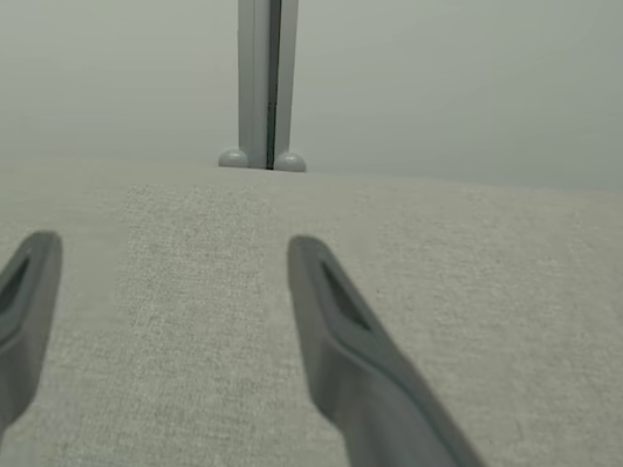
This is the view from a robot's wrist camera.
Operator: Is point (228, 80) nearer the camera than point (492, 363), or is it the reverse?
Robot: point (492, 363)
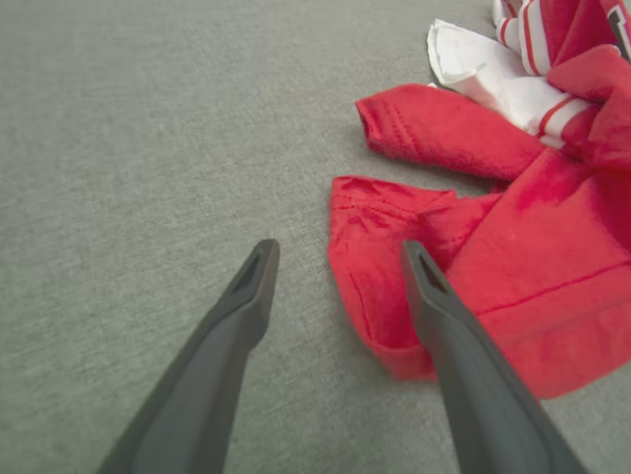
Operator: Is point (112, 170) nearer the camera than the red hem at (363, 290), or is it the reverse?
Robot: the red hem at (363, 290)
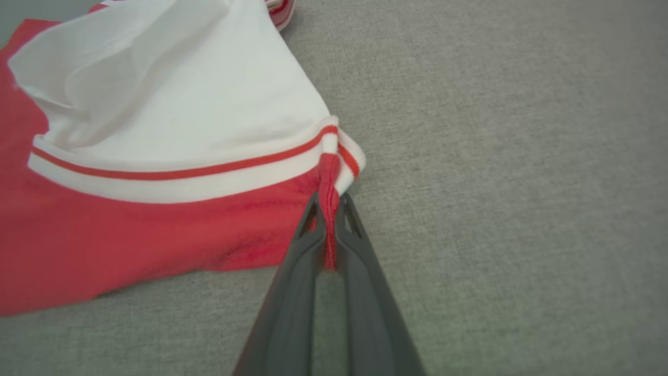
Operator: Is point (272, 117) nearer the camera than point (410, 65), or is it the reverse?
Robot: point (272, 117)
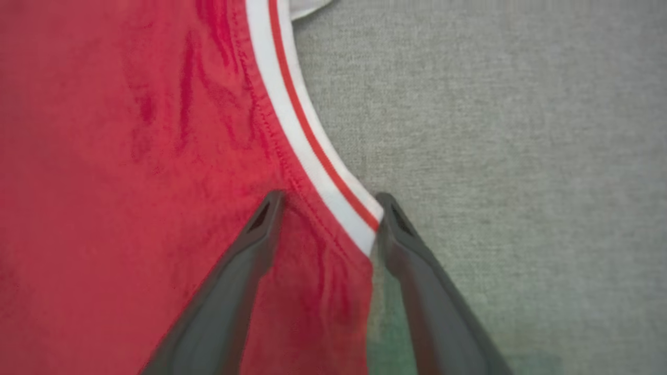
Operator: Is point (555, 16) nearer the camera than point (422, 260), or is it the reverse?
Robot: point (422, 260)
